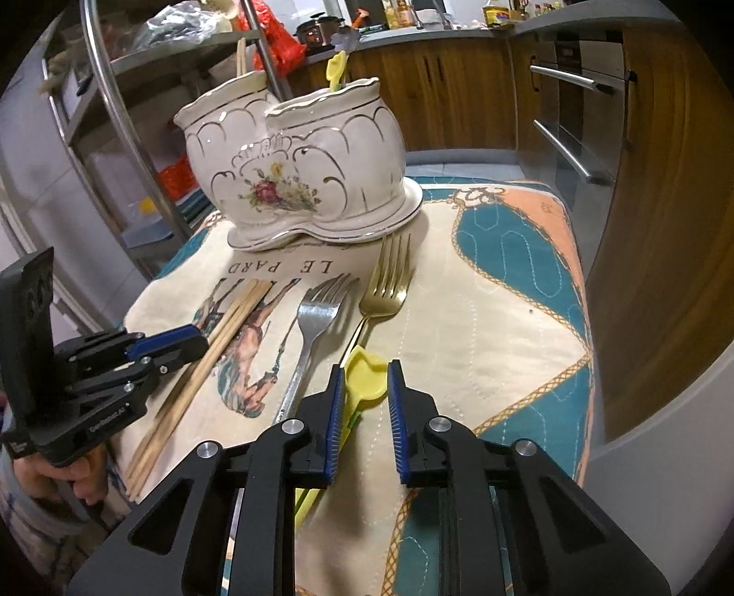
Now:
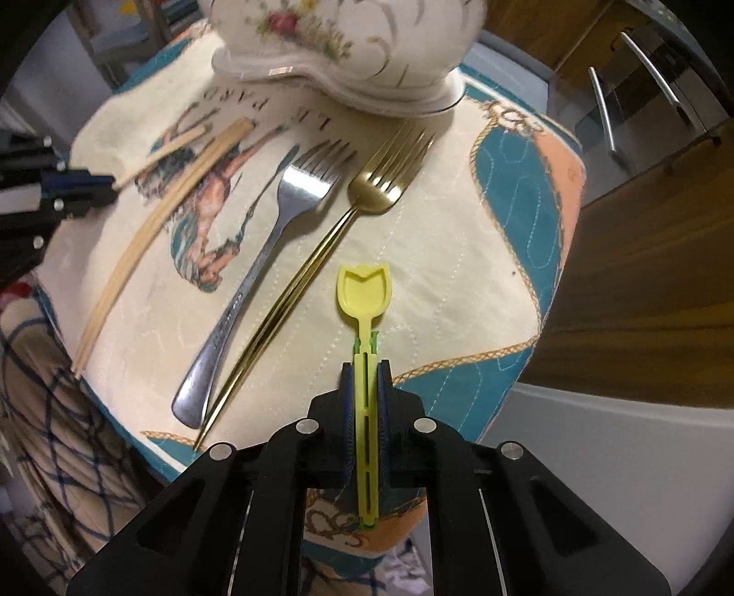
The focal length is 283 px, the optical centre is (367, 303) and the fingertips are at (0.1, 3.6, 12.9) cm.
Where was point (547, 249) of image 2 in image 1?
[554, 276]
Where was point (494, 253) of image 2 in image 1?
[504, 304]
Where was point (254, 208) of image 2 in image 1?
[284, 344]
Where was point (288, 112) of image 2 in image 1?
[297, 267]
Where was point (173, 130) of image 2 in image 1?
[210, 300]
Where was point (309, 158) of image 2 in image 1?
[317, 292]
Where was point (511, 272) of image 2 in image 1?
[528, 311]
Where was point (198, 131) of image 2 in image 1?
[229, 297]
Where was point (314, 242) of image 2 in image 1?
[340, 355]
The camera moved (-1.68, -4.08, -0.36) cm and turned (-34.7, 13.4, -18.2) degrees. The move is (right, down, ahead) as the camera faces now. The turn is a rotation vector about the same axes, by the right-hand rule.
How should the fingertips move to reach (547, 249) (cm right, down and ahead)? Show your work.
Match in image 1: (554, 276)
Lens distortion: too large to triangulate
Estimated depth ≈ 15.0 cm
Right of the camera ≈ 11.3 cm
Down from the camera ≈ -3.4 cm
Offset = (right, down, depth) - fingertips = (11.3, -3.4, 15.0) - (0.1, 3.6, 12.9) = (11.2, -7.0, 2.1) cm
Between the fingers? no
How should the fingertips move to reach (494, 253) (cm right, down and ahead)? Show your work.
Match in image 1: (504, 304)
Lens distortion: too large to triangulate
Estimated depth ≈ 14.5 cm
Right of the camera ≈ 7.1 cm
Down from the camera ≈ -2.8 cm
Offset = (right, down, depth) - fingertips = (7.1, -2.8, 14.5) - (0.1, 3.6, 12.9) = (7.0, -6.4, 1.6) cm
Between the fingers? no
